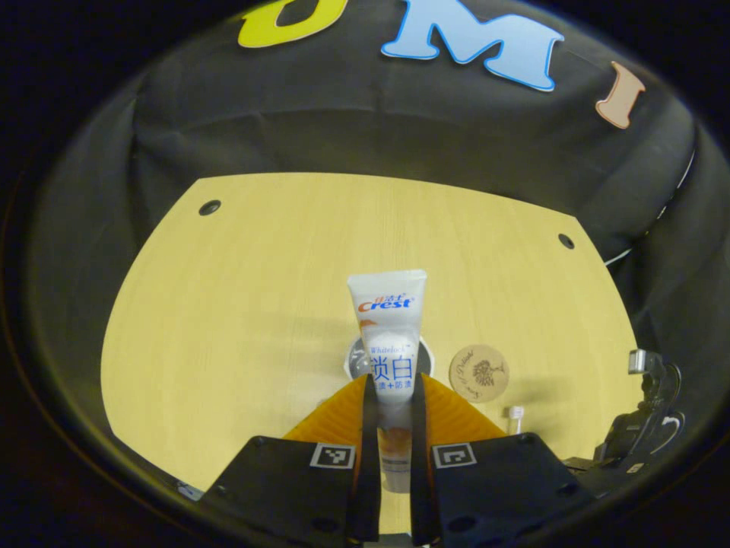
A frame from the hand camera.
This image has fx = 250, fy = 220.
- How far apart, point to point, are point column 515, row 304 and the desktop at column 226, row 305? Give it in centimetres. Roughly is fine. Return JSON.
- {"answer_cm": 44}
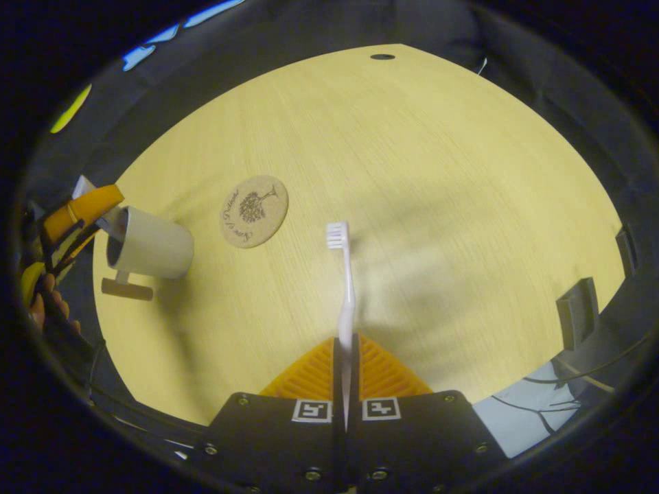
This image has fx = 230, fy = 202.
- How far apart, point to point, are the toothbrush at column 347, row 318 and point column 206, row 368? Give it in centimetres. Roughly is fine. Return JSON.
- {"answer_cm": 22}
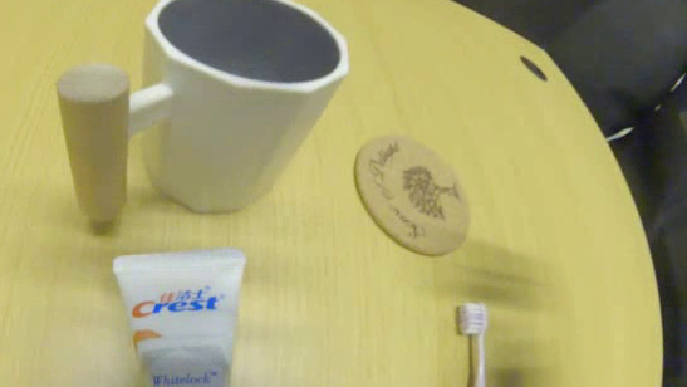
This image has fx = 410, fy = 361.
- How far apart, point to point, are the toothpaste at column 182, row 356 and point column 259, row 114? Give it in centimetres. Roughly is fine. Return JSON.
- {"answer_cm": 9}
